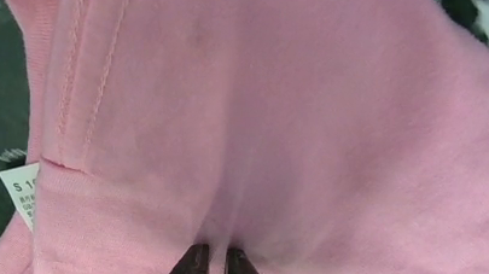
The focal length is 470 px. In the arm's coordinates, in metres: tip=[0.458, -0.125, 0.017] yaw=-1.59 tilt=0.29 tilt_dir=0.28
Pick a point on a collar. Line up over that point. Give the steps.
Collar: at (58, 86)
Going straight down, the gripper lands at: (218, 249)
Error right in the picture ≈ -0.044 m
Error up in the picture ≈ 0.053 m
Picture right, in the arm's axes = (cos(yaw), sin(yaw)) = (cos(-1.59), sin(-1.59)) = (-0.019, -1.000)
Picture up, in the arm's axes = (-sin(yaw), cos(yaw)) = (1.000, -0.019)
Move = error right × picture right + error up × picture up = -0.044 × (-0.019, -1.000) + 0.053 × (1.000, -0.019) = (0.054, 0.043) m
New position = tip + move = (0.458, -0.125) + (0.054, 0.043) = (0.512, -0.082) m
Length of the move = √(0.054² + 0.043²) = 0.069 m
Lined up to begin with (within 0.02 m)? 0.069 ≥ 0.02, so no
